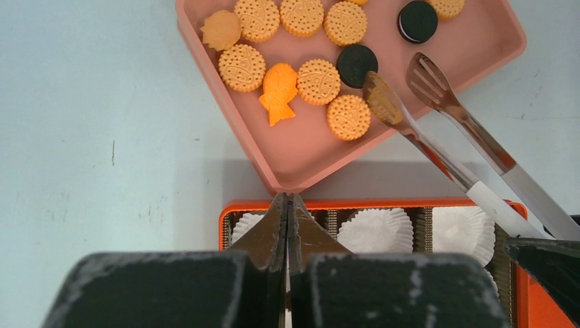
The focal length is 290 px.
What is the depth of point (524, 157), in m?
0.38
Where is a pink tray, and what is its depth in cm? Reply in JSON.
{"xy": [295, 152], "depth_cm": 31.9}
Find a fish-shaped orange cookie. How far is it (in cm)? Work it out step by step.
Pixel: (280, 91)
Endpoints: (275, 122), (281, 63)
Apparent size = √((281 − 275)² + (122 − 63)²) = 59 px
Physical size ≈ 6.1 cm
Distance from the camera = focal length × physical size ÷ apparent size = 290 × 6.1 ÷ 59 = 30.0 cm
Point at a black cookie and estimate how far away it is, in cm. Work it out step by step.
Pixel: (357, 61)
Endpoints: (341, 80), (370, 50)
Apparent size = √((370 − 341)² + (80 − 50)²) = 42 px
Physical size ≈ 4.7 cm
Distance from the camera = focal length × physical size ÷ apparent size = 290 × 4.7 ÷ 42 = 32.5 cm
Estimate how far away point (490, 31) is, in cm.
35.8
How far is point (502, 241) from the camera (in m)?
0.33
